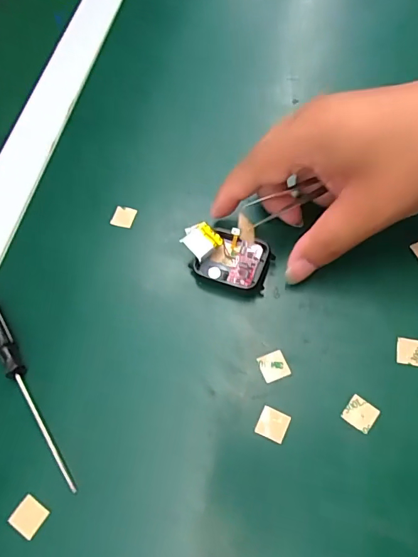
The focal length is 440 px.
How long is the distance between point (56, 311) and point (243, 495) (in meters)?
0.154

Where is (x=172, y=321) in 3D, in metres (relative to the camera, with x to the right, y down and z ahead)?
(-0.022, 0.027, 0.271)

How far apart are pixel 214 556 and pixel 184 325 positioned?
122 mm

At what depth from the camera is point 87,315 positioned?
0.275 metres

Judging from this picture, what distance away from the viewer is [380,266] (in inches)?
10.83

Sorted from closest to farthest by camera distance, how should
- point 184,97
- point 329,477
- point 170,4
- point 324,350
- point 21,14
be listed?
point 329,477, point 324,350, point 184,97, point 170,4, point 21,14

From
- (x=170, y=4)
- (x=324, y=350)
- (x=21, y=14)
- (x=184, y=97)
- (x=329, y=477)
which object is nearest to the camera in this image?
(x=329, y=477)

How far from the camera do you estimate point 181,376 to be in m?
0.252

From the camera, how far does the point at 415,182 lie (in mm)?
221

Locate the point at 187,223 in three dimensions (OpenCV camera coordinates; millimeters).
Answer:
(-15, -38, 301)

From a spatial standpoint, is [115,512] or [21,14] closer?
[115,512]

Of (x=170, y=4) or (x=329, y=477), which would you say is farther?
(x=170, y=4)

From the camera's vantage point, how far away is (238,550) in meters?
0.213

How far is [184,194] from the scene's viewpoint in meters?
0.312

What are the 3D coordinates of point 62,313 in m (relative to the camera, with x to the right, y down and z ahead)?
(-0.092, 0.022, 0.275)

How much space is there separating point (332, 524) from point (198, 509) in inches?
2.61

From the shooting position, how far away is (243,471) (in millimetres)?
229

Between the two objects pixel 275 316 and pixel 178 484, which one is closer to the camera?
pixel 178 484

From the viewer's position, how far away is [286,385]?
0.807 feet

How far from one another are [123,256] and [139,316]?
4.6 cm

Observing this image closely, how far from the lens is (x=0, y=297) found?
0.905 feet

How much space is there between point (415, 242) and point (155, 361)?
179mm

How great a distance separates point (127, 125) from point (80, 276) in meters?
0.138
